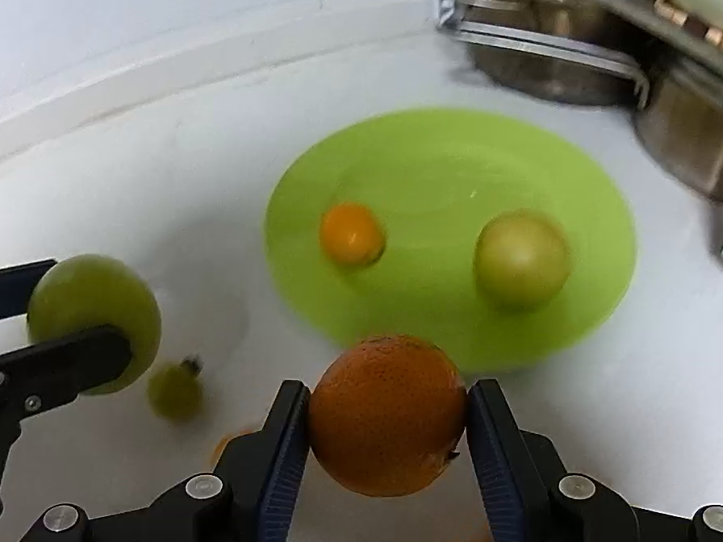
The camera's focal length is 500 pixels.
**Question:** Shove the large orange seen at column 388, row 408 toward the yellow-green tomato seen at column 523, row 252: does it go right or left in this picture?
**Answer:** Right.

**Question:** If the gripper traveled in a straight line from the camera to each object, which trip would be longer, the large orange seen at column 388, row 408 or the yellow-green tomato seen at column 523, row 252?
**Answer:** The yellow-green tomato.

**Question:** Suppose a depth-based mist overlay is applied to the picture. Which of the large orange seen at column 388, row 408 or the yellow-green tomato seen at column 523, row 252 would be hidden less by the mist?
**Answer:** The large orange.

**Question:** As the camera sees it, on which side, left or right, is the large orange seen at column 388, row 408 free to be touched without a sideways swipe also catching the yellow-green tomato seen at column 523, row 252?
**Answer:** Left.

